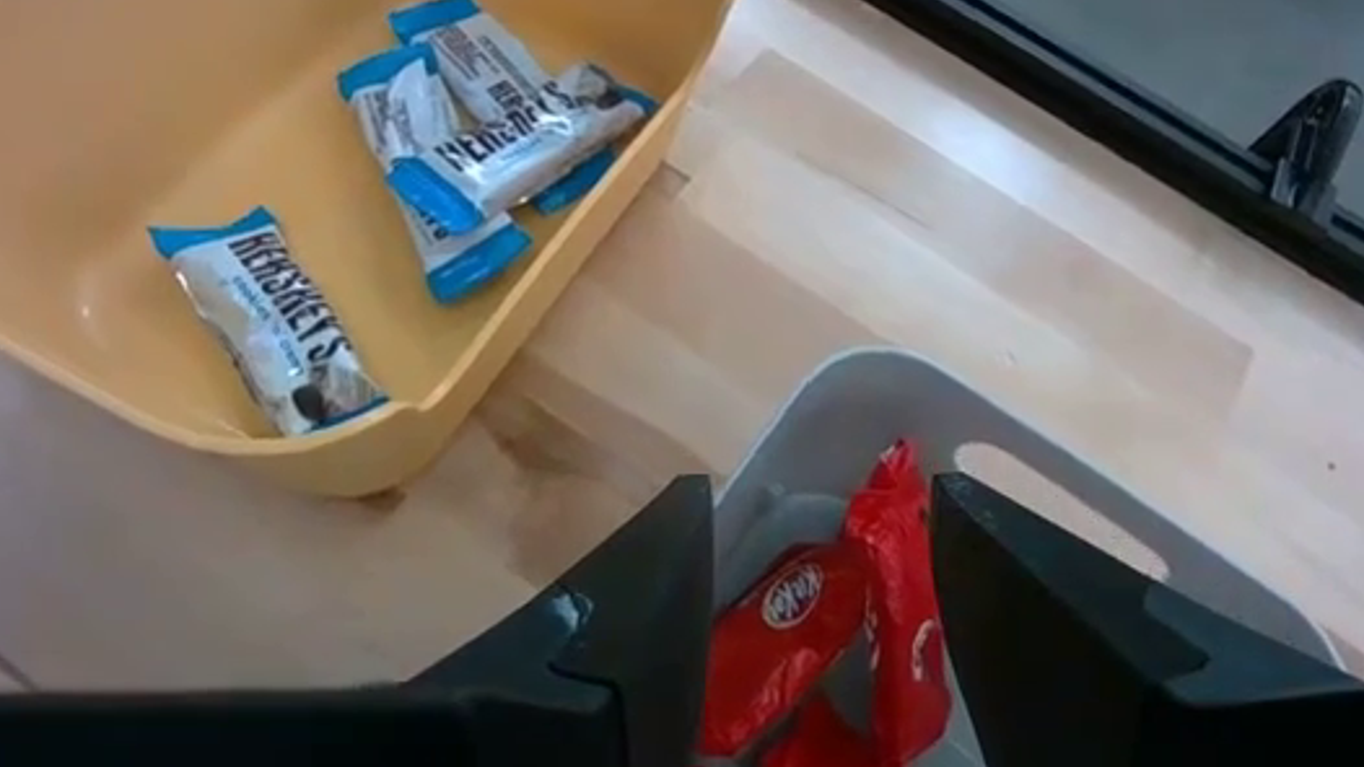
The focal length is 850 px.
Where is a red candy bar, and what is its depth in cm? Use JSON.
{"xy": [781, 636], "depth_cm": 21.3}
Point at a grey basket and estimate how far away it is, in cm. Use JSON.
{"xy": [880, 397], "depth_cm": 20.3}
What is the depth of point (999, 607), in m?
0.09
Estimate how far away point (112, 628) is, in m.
0.21
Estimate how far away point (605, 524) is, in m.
0.25
